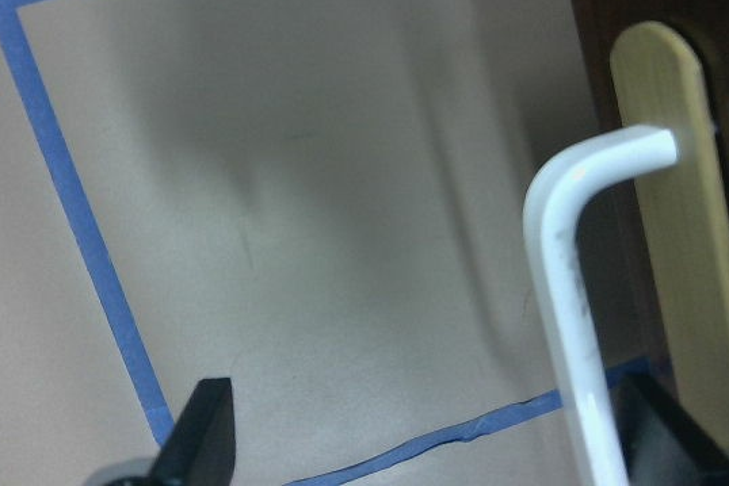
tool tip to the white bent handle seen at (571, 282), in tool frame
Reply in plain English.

Using the gripper's own axes, the move from the fingertips to the white bent handle seen at (571, 282) is 3.8 cm right, 2.8 cm up and 0.0 cm forward.

